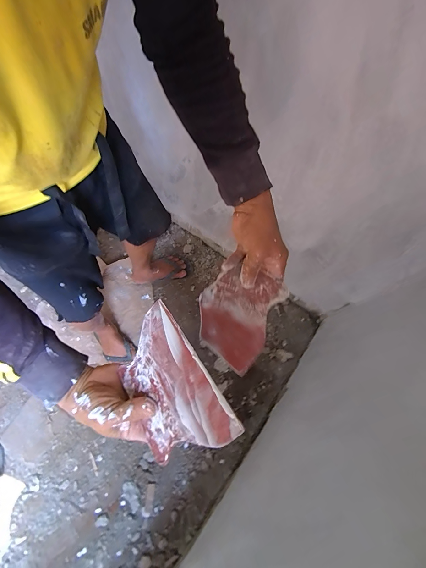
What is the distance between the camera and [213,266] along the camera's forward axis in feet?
4.179

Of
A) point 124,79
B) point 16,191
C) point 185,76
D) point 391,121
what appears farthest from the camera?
point 124,79

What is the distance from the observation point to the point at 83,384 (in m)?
0.350

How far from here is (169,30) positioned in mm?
300

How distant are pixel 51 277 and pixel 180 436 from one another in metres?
0.450

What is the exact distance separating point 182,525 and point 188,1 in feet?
4.187

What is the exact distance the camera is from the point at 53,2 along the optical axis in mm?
179

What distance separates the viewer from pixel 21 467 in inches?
37.35

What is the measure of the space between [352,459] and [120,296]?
0.996 m

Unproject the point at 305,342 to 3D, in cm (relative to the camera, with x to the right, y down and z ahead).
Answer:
(38.6, 24.4, 114.3)

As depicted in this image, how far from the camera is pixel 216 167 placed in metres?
0.372

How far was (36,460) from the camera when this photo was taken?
3.136ft

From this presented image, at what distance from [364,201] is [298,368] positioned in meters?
0.685

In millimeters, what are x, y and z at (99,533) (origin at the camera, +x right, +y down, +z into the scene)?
(-375, 820, 897)

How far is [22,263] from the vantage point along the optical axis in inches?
20.25

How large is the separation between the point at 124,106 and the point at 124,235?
1.610 ft

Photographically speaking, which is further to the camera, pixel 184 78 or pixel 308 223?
pixel 308 223

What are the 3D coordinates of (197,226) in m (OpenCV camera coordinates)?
(-0.073, -0.263, 1.208)

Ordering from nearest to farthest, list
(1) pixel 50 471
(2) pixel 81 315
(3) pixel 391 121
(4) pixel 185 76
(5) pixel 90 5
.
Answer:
(5) pixel 90 5 → (4) pixel 185 76 → (3) pixel 391 121 → (2) pixel 81 315 → (1) pixel 50 471

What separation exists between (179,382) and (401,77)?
55.8 centimetres

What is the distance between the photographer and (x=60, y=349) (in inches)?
14.01

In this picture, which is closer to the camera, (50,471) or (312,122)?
(312,122)

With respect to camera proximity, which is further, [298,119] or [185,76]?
[298,119]
